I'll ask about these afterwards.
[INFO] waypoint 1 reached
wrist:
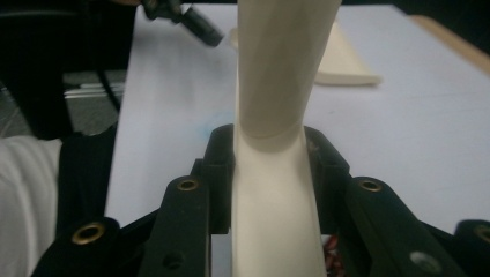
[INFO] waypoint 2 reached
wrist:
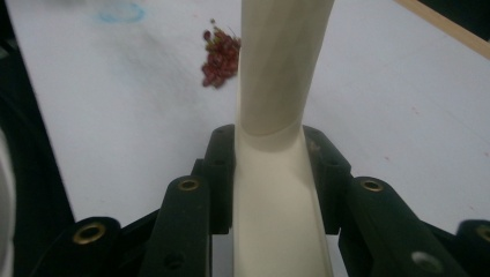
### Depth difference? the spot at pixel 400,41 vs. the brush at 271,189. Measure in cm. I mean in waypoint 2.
Approx. 25.3 cm

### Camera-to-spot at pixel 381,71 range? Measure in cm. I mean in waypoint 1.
Approx. 34.4 cm

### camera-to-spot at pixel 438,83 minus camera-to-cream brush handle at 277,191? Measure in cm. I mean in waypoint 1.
Approx. 25.6 cm

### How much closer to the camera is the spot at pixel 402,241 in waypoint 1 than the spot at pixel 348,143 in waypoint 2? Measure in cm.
17.6 cm

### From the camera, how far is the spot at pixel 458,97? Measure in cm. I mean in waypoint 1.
Approx. 32.1 cm

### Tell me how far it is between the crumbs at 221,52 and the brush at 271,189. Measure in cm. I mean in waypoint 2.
Approx. 22.2 cm

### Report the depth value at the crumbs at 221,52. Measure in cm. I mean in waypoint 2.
Approx. 27.2 cm

